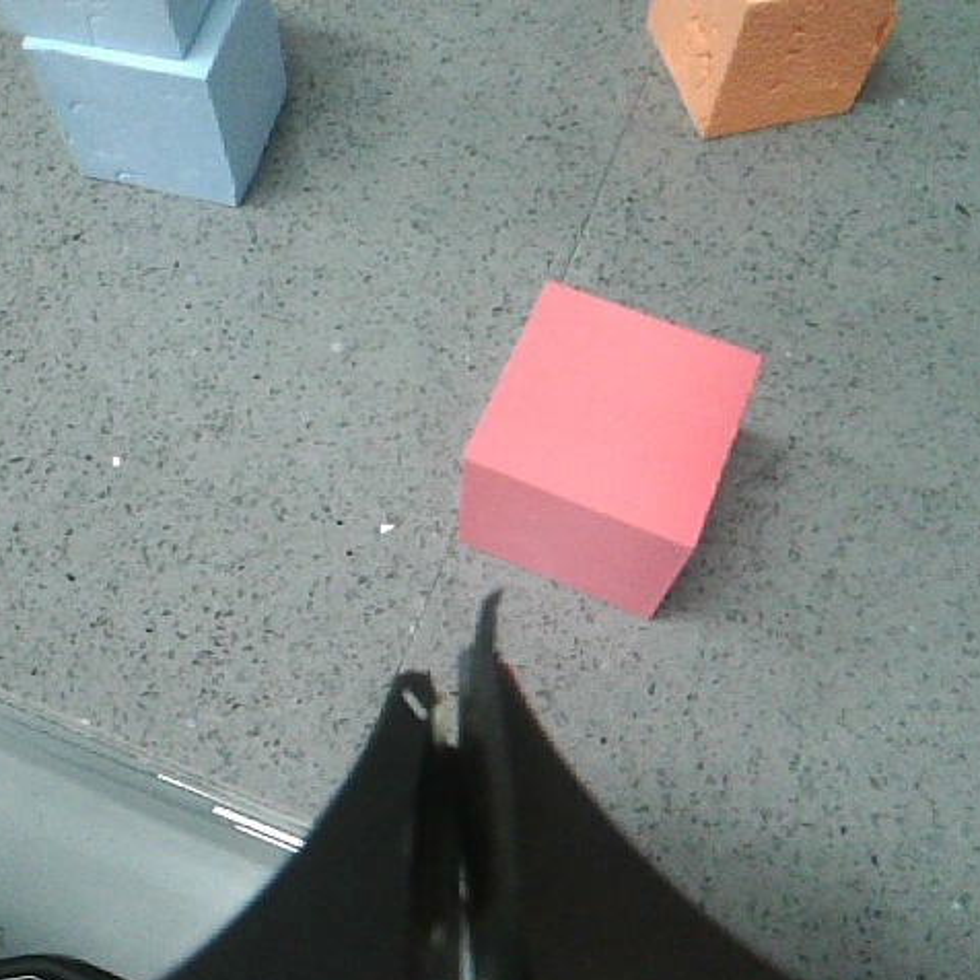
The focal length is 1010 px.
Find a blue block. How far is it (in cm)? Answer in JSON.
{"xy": [169, 124], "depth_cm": 33.4}
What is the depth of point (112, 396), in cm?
33.2
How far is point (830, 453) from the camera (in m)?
0.32
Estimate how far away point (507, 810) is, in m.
0.08
